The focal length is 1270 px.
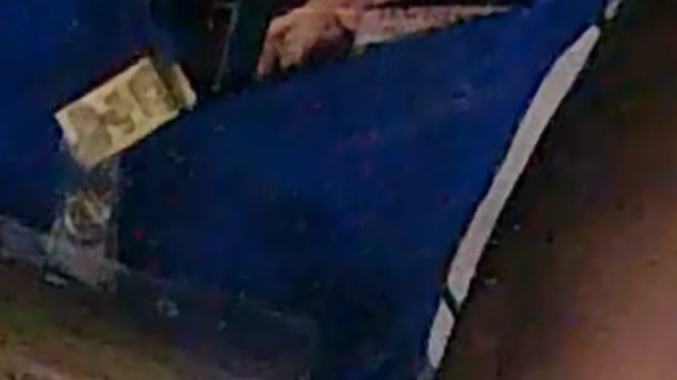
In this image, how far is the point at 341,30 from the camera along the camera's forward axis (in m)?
0.213

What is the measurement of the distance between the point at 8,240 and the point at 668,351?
0.452 ft

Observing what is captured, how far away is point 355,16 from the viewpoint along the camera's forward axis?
0.211 m

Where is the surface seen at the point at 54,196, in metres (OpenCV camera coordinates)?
(-0.055, 0.001, 0.243)

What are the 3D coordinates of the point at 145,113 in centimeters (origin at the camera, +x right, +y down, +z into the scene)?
(-3.4, -1.3, 22.0)

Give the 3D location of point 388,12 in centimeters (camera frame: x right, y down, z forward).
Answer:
(0.8, -3.0, 21.4)

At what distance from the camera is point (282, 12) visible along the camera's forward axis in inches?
8.21

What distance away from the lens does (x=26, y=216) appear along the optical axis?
248mm

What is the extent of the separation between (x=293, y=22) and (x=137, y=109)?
0.106 feet

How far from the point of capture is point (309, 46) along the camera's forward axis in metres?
0.214

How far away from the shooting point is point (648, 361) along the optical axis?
26.4 centimetres

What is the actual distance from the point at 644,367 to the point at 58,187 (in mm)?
123

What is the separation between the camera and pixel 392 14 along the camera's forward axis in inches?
8.45

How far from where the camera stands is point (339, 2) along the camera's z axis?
0.208m

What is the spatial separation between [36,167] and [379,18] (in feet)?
0.245

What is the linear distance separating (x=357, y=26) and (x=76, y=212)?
69 mm

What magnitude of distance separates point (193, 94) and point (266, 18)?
19 millimetres

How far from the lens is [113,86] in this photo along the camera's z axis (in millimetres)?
219
